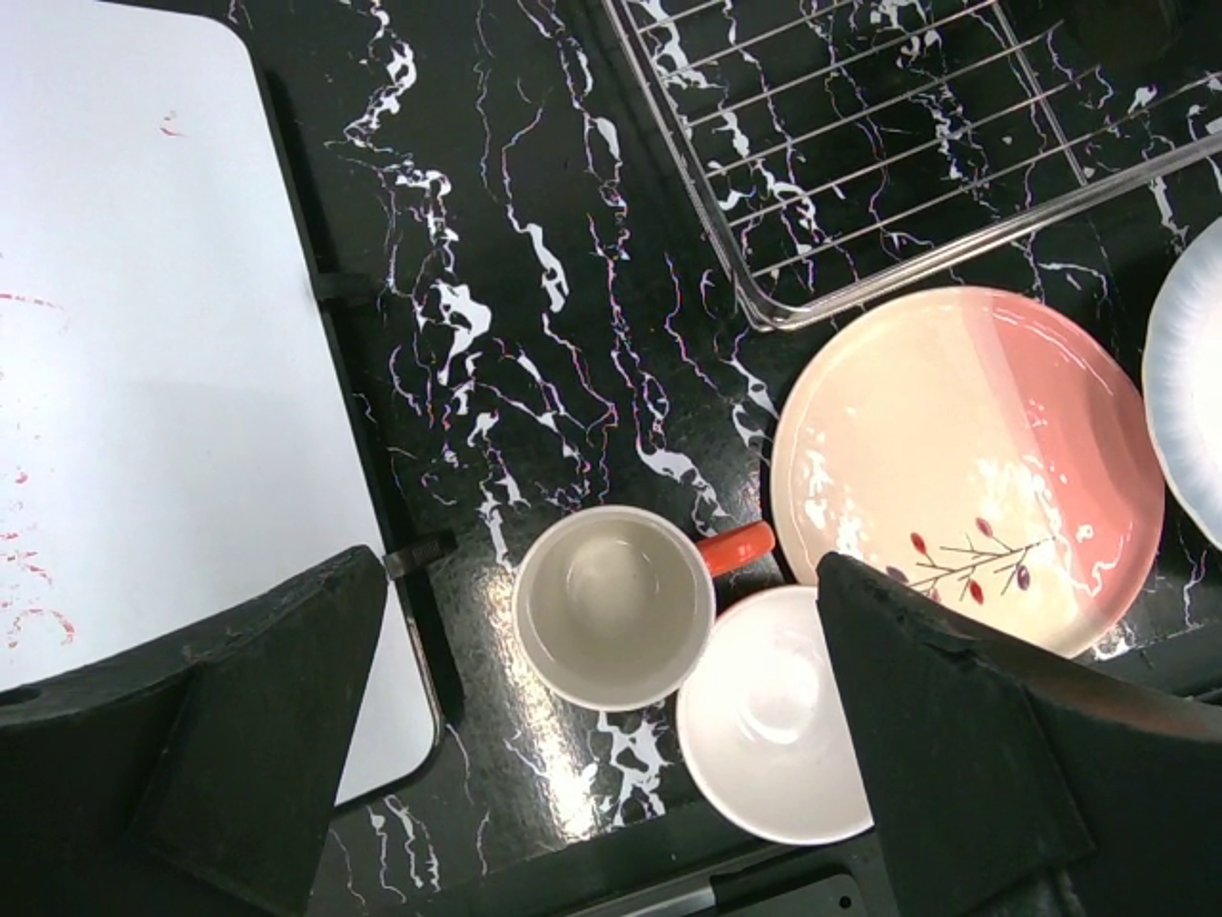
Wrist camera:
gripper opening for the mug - 3.1 in
